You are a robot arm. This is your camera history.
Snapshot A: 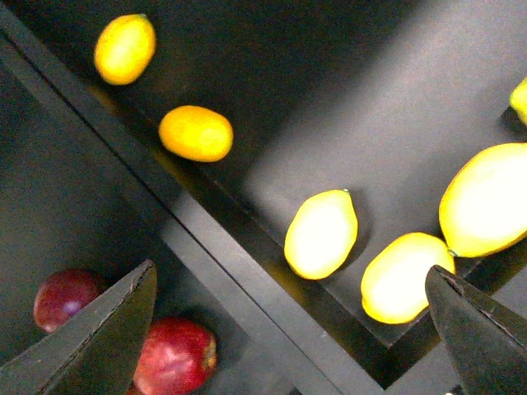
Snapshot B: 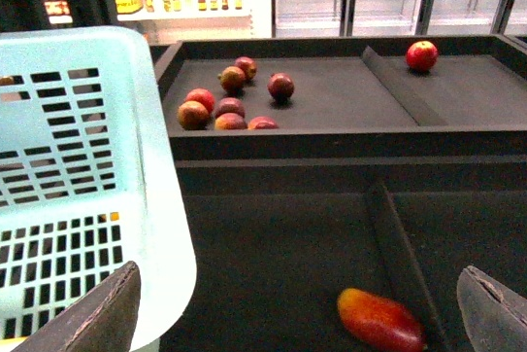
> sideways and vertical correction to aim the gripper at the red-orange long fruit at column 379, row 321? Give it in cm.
13.3 cm to the right and 31.4 cm down
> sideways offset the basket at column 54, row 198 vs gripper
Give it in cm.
24.4 cm to the left
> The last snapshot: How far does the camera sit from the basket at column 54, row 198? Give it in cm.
42.5 cm
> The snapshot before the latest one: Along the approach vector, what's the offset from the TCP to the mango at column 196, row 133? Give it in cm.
23.8 cm
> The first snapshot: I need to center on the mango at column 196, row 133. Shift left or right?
left
